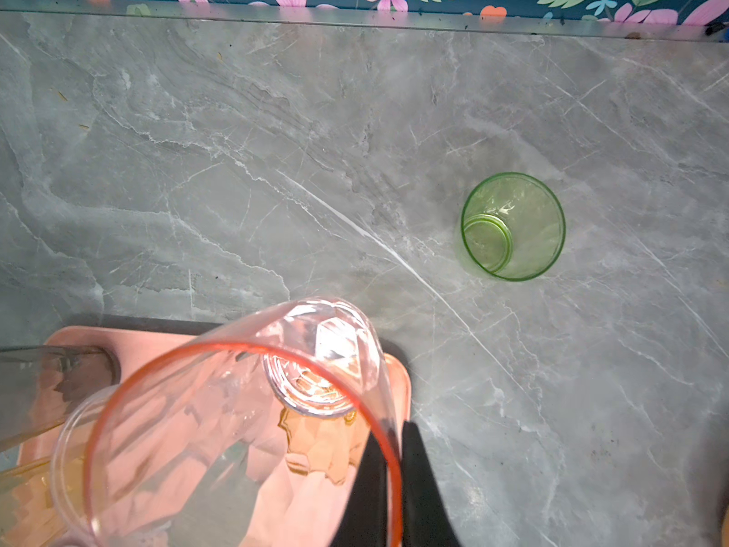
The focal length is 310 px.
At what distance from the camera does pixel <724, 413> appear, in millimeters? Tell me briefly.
Estimated at 284mm.
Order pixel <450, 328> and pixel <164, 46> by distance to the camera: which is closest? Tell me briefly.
Pixel <450, 328> sits closer.
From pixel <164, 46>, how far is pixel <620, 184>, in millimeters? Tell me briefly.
It comes to 552mm.
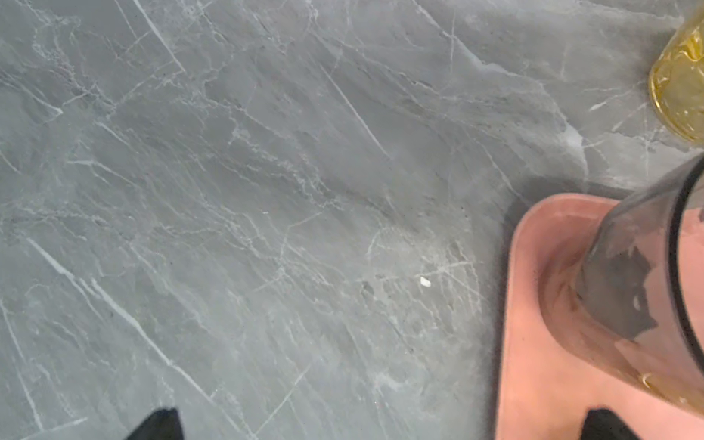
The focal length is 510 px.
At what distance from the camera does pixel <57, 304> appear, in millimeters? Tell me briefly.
Estimated at 277mm.
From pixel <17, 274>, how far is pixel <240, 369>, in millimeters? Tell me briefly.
It comes to 124mm.
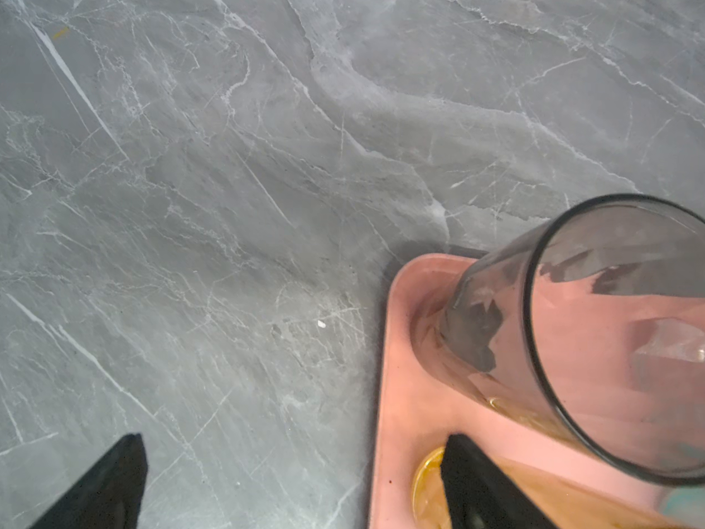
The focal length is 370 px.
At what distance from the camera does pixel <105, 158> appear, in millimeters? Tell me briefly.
Estimated at 245mm.
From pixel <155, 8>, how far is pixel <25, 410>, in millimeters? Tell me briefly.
It comes to 288mm.
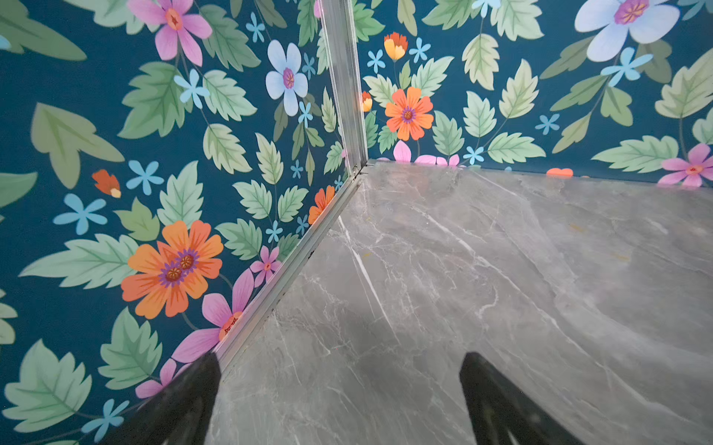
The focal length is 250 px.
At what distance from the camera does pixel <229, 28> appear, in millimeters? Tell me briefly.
Estimated at 273mm.
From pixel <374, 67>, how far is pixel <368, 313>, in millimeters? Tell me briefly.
It comes to 383mm.
